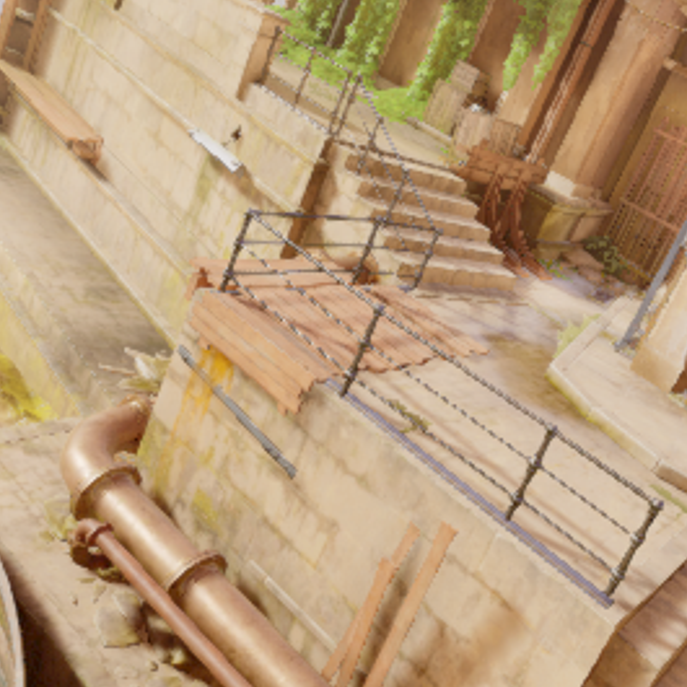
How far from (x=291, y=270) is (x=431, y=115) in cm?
914

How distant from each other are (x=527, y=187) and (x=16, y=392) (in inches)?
373

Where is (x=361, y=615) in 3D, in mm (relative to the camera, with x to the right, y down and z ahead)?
(233, 2371, 7522)

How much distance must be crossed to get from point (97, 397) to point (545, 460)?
24.7 feet

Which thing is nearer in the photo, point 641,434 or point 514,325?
point 641,434

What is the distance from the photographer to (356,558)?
7.95 metres

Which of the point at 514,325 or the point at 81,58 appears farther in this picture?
the point at 81,58

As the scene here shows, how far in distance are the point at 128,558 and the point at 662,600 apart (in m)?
5.03

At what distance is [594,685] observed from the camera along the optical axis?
662 centimetres

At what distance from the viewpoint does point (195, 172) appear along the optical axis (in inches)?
606

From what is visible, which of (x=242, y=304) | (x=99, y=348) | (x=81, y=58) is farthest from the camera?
(x=81, y=58)

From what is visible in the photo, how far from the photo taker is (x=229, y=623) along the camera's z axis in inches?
321

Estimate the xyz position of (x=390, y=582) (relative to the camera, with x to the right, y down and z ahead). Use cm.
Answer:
(49, 212, 762)

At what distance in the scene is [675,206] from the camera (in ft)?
53.5

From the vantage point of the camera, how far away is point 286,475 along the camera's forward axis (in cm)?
847

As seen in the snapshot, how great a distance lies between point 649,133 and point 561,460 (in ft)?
35.6

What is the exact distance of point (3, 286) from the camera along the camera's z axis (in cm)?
1594

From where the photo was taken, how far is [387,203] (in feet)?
41.9

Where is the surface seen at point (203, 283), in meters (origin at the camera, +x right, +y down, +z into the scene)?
(-1.45, -0.69, 9.71)

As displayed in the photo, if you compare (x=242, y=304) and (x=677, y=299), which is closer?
(x=242, y=304)

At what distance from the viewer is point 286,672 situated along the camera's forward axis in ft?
25.5

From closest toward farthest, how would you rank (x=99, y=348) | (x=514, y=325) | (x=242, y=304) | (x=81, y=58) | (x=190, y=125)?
(x=242, y=304), (x=514, y=325), (x=99, y=348), (x=190, y=125), (x=81, y=58)

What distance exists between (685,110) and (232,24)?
29.8ft
